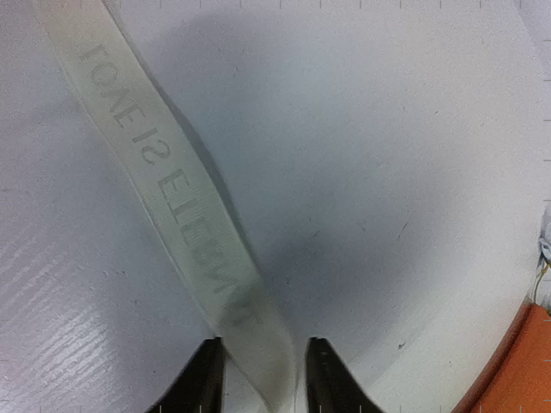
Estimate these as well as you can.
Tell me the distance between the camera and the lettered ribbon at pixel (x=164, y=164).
8.7 centimeters

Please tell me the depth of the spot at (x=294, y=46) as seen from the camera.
10.4 centimeters

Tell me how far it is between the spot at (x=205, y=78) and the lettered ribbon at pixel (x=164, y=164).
3.3 centimeters

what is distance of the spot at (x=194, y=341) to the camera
9.3 centimeters

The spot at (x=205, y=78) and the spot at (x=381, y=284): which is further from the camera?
the spot at (x=381, y=284)

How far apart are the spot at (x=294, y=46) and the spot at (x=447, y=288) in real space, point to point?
14.6 centimeters

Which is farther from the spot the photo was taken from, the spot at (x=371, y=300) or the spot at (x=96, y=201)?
the spot at (x=371, y=300)

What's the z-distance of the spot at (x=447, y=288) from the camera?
13.8 centimeters

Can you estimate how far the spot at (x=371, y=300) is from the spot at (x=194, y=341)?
7.6 centimeters

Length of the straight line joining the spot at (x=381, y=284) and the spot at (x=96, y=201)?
11.8 centimeters

